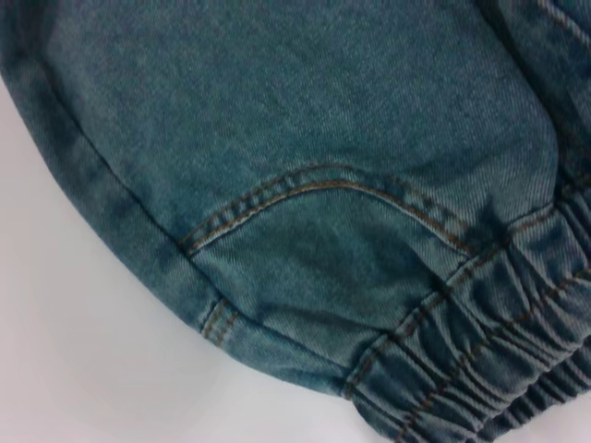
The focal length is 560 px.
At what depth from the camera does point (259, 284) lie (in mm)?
229

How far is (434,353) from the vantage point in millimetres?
207

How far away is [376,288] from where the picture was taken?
0.715ft

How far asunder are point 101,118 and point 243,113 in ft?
0.21

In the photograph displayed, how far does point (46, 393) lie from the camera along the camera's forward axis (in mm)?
244

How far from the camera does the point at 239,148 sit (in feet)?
0.76

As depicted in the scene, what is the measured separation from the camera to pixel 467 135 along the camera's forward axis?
209 mm

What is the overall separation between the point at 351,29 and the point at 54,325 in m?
0.18

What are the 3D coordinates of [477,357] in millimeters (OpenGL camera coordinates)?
(63, -48, -201)

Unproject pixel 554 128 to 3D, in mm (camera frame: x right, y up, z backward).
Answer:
(90, 34, -202)

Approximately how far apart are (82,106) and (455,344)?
7.32 inches

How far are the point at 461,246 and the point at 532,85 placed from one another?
64 mm

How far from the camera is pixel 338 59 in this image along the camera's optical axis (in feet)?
0.74

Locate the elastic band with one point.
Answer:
(480, 370)

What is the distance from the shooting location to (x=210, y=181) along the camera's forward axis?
235 millimetres
